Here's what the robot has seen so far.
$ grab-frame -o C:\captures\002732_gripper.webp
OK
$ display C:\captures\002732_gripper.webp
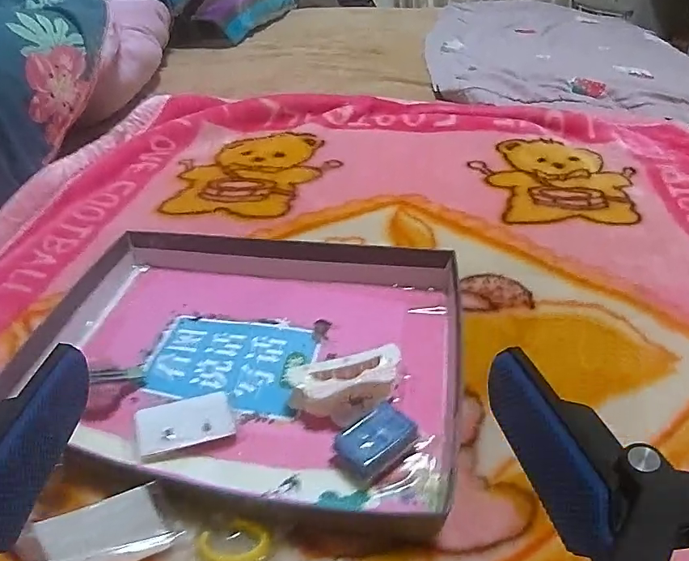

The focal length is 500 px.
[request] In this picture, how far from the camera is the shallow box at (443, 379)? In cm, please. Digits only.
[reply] 33.9
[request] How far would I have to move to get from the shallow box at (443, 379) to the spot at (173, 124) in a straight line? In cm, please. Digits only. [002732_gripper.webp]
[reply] 55.3
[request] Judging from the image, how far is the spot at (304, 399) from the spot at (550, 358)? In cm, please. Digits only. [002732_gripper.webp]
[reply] 18.2
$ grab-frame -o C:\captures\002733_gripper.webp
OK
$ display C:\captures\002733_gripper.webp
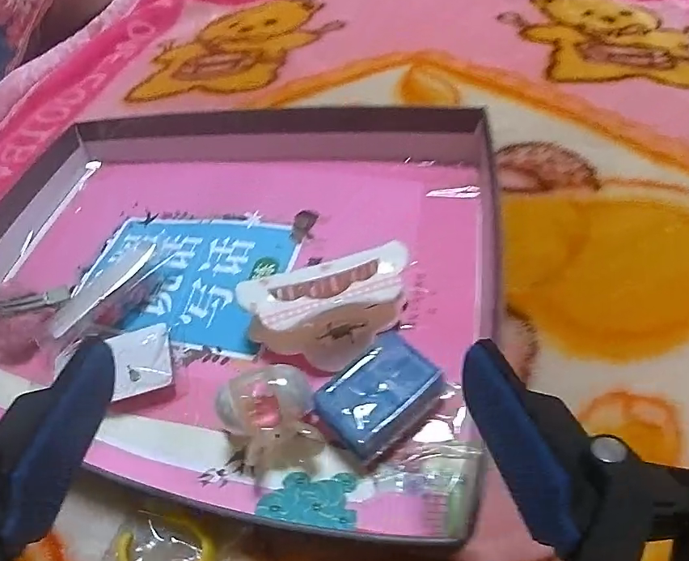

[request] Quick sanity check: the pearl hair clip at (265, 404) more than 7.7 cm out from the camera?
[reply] Yes
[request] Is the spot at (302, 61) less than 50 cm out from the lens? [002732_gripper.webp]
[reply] No
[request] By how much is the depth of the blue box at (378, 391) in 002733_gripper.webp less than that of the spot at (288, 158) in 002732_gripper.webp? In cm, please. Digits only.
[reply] 44.2
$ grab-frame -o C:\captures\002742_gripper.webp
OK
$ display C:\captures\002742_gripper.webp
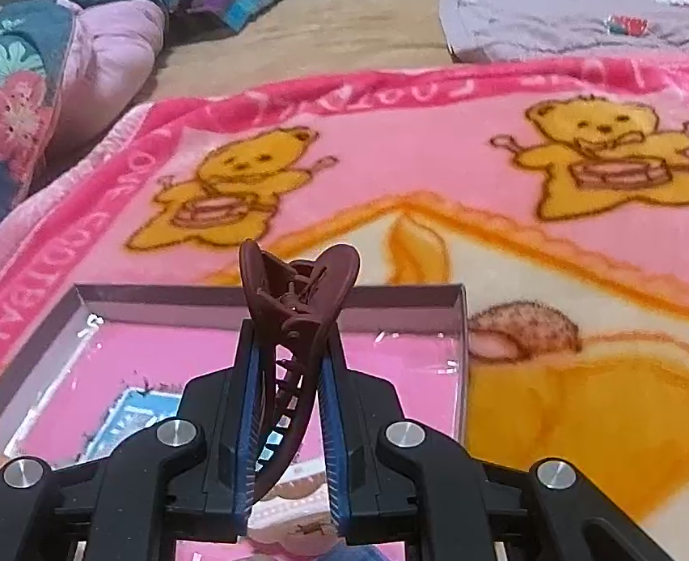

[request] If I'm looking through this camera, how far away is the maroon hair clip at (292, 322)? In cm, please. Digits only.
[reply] 11.1
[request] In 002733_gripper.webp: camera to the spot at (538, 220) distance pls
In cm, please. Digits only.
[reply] 25.5
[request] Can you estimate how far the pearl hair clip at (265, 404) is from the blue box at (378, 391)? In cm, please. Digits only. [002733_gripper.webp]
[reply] 4.0
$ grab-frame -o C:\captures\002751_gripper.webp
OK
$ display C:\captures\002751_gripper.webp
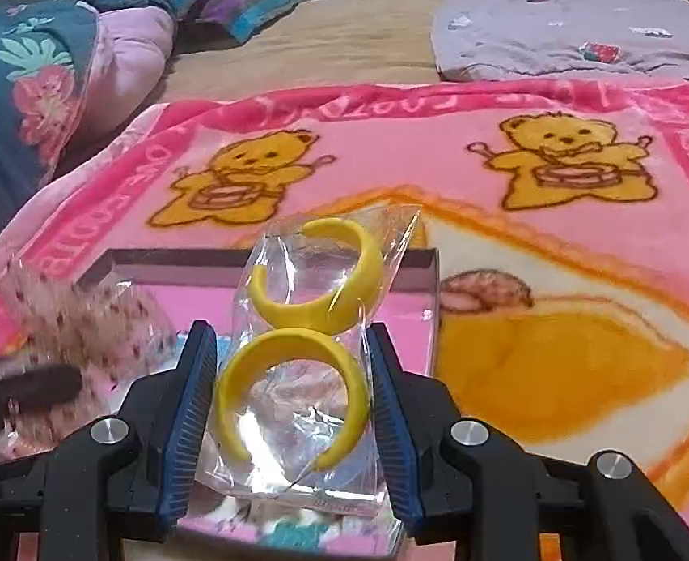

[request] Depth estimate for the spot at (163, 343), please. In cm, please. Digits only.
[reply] 22.1
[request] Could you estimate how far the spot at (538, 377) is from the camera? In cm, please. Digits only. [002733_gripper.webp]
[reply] 19.9
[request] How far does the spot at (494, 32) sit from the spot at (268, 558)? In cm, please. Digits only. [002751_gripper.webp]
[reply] 92.2
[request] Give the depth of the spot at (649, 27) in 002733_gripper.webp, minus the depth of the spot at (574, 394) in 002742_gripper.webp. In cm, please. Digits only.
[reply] 13.0
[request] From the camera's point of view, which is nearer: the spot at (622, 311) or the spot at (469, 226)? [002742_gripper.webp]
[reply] spot at (622, 311)
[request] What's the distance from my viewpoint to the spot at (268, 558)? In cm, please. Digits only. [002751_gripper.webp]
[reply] 22.2
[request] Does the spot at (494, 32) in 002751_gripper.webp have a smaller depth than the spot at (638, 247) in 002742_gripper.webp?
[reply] No
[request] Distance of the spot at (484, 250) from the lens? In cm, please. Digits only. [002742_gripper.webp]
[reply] 35.1
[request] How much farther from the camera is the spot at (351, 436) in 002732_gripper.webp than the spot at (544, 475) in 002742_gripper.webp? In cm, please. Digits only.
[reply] 20.8
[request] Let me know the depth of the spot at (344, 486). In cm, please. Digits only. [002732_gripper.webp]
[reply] 27.9
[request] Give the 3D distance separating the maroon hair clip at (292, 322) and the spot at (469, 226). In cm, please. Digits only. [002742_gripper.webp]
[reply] 28.8
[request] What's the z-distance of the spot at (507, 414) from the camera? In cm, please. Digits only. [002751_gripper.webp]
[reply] 28.5
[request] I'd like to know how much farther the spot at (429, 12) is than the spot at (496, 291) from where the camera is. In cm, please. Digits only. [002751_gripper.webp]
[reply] 76.0
